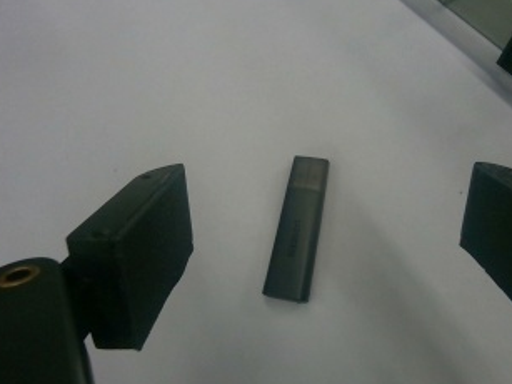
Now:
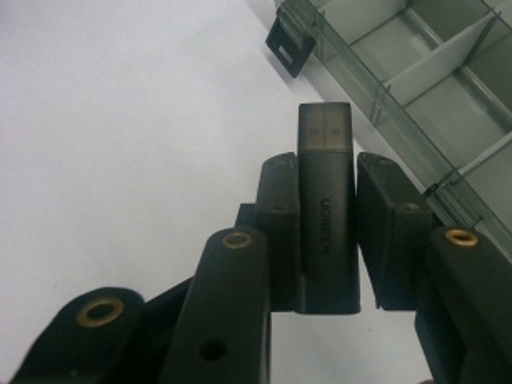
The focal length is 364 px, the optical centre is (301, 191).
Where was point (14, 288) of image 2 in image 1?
[73, 174]
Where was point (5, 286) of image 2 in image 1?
[64, 173]
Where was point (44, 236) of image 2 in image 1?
[104, 125]
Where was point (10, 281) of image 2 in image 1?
[70, 168]
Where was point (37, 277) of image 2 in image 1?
[96, 164]
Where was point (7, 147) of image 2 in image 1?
[71, 52]
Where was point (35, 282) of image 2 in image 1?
[95, 168]
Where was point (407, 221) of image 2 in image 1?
on the gripper
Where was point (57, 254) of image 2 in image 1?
[117, 141]
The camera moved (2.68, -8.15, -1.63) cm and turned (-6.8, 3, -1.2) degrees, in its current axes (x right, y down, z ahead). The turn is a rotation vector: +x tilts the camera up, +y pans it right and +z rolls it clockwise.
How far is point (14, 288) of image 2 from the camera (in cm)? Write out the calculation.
In image 1: (73, 174)
Lens distortion: small
With the camera's turn undone = (73, 174) rotated by (6.8, -3, 1.2) degrees = (43, 124)
Disparity in y = 124 - 288 = -164 px
Pixels from centre = 124 - 191 = -67 px
Depth = (focal length * move down - pixels from centre * move ahead) / disparity = (364 * (-8.15) - (-67) * (-1.63)) / (-164) = (-2966.6 - 109.21) / (-164) = -3075.81 / (-164) = 18.8 cm
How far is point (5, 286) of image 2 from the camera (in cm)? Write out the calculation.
In image 1: (64, 173)
Lens distortion: small
With the camera's turn undone = (64, 173) rotated by (6.8, -3, 1.2) degrees = (33, 122)
Disparity in y = 122 - 286 = -164 px
Pixels from centre = 122 - 191 = -69 px
Depth = (focal length * move down - pixels from centre * move ahead) / disparity = (364 * (-8.15) - (-69) * (-1.63)) / (-164) = (-2966.6 - 112.47) / (-164) = -3079.07 / (-164) = 18.8 cm
